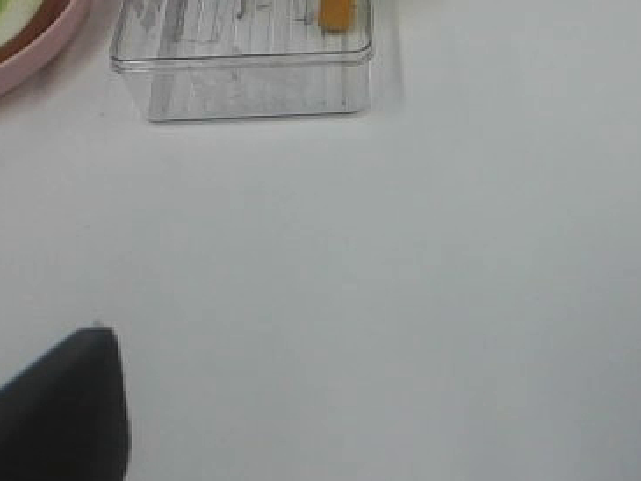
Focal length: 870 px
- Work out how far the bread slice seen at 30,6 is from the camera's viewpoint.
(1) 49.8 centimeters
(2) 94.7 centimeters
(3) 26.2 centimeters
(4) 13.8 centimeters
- (1) 49.8 centimeters
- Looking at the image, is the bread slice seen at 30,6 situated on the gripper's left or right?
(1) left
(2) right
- (1) left
